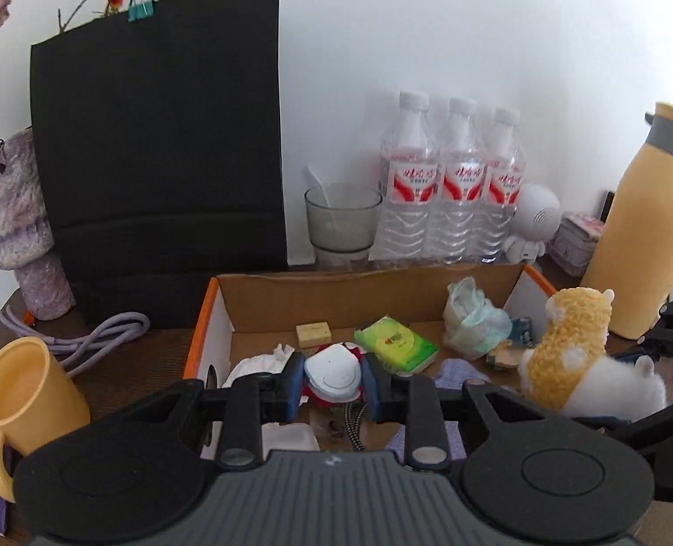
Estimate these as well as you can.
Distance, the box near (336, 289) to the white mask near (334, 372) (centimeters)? 17.8 centimeters
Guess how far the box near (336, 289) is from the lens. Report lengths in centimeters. 31.0 centimeters
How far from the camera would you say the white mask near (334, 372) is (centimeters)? 13.5 centimeters
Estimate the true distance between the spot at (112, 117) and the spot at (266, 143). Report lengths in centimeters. 14.4 centimeters
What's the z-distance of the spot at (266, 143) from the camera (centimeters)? 24.4 centimeters
